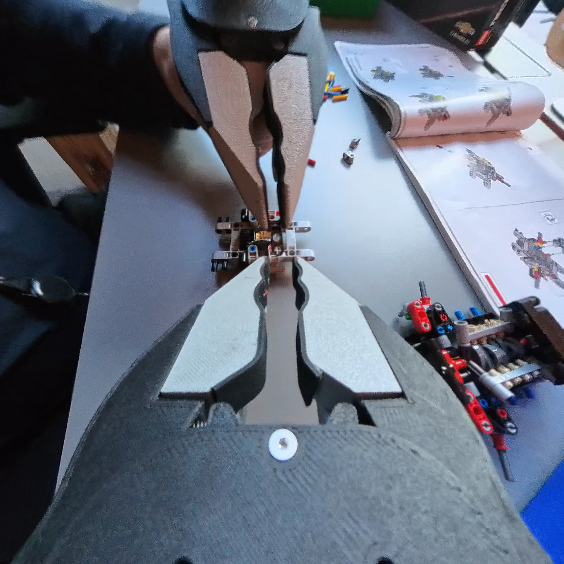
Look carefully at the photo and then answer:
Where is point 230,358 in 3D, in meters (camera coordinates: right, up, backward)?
(-0.016, -0.024, -0.073)

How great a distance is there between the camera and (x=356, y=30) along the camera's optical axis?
0.447 metres

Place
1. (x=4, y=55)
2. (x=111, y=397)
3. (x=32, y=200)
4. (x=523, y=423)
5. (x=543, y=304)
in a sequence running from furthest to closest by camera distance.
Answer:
(x=32, y=200) → (x=4, y=55) → (x=543, y=304) → (x=523, y=423) → (x=111, y=397)

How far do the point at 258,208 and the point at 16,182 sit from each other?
0.481 m

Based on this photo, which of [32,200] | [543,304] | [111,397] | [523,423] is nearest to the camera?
[111,397]

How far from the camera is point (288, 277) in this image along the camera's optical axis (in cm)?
21.1

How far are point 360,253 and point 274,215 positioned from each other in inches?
3.52

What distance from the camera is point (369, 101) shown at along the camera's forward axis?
13.52 inches

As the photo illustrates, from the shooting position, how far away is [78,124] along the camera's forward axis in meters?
0.312

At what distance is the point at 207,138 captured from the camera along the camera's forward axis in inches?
11.44

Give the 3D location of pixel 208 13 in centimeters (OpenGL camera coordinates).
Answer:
(-4.0, 14.6, -12.8)

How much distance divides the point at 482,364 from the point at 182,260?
24.1 cm

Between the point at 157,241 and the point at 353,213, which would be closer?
the point at 157,241

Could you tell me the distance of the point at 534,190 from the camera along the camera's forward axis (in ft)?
0.884

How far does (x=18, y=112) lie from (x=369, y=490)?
496 millimetres

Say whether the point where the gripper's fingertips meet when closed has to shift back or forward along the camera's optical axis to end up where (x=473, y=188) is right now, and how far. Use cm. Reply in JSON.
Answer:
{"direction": "forward", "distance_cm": 11.3}

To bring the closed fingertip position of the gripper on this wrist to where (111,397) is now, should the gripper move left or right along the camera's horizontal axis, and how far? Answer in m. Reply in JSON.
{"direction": "left", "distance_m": 0.045}

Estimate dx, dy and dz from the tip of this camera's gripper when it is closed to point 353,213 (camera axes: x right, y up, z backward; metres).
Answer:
(0.076, 0.058, -0.096)

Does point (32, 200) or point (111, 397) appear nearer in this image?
point (111, 397)

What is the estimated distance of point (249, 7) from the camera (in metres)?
0.133

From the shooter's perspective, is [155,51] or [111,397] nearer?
[111,397]

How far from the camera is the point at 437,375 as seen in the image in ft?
0.225

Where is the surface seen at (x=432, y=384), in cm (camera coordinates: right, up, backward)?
(4.2, -2.9, -6.6)

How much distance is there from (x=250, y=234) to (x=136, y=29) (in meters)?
0.205

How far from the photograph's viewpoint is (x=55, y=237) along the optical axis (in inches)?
9.69

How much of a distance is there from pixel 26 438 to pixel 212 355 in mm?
274

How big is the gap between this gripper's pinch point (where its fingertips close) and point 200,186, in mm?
160
